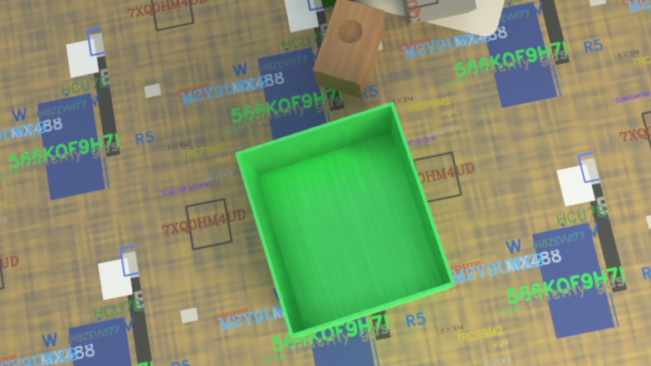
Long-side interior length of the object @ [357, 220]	13.2 cm
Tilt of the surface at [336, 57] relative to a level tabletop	0 deg
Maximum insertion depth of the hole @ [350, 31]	0.4 cm
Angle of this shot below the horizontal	80 deg
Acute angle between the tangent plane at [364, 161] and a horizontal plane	0 deg
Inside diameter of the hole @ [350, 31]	1.9 cm
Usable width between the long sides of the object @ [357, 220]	11.4 cm
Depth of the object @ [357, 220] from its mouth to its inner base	9.0 cm
